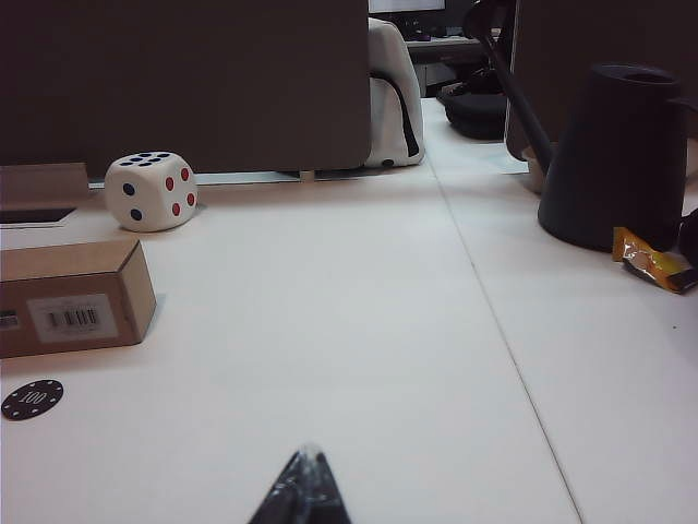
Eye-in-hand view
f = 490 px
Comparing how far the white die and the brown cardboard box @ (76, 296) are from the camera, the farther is the white die.
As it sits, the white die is 80mm tall.
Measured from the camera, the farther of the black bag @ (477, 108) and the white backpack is the black bag.
